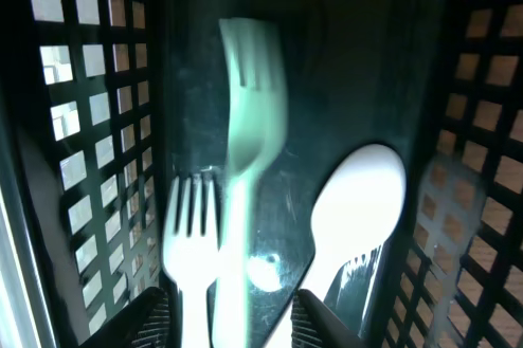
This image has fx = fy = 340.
1. Which is nearer the right edge of the frame, the white spoon at (361, 199) or the white fork at (190, 249)?
the white spoon
2. If this photo were flipped horizontally, which side of the white fork at (190, 249) would the white spoon at (361, 199) appear on, right or left?
left
